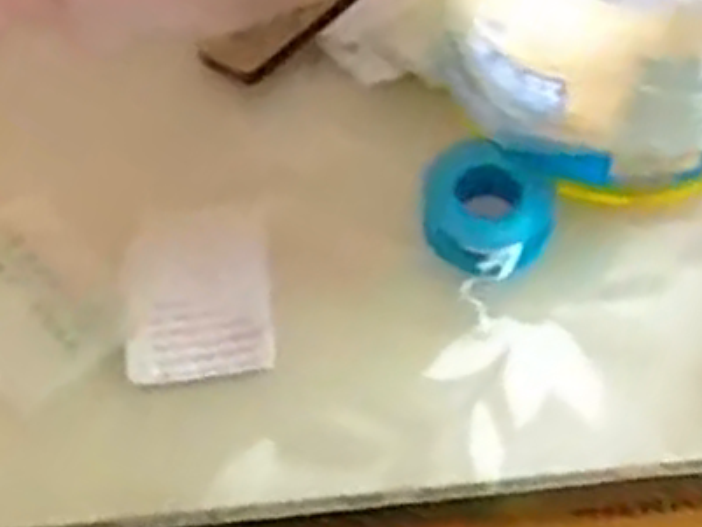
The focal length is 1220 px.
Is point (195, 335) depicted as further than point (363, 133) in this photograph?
No

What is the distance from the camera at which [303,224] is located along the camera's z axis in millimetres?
499

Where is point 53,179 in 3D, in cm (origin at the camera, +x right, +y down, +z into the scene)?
(-12.2, -3.4, 51.5)

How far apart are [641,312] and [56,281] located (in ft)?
0.752

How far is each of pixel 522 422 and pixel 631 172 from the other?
0.368 ft

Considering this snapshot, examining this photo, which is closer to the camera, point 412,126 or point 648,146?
point 648,146

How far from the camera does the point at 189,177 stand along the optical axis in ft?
1.685

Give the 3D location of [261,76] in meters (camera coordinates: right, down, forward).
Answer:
(-0.038, -0.080, 0.532)

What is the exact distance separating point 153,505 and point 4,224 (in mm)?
139

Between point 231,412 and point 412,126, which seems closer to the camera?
point 231,412

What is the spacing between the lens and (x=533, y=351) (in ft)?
1.512

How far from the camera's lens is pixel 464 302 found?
474mm

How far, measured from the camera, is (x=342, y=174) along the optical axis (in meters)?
0.512

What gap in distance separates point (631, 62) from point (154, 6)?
22.4 cm

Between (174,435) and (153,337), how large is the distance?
4.1cm

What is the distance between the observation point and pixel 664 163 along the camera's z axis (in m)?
0.477

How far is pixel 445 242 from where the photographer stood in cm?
48.3

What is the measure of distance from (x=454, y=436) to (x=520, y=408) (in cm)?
2.7

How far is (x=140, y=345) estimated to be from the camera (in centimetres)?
46.9

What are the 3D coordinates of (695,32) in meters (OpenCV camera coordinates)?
(0.115, -0.077, 0.404)

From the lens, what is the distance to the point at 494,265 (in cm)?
47.7
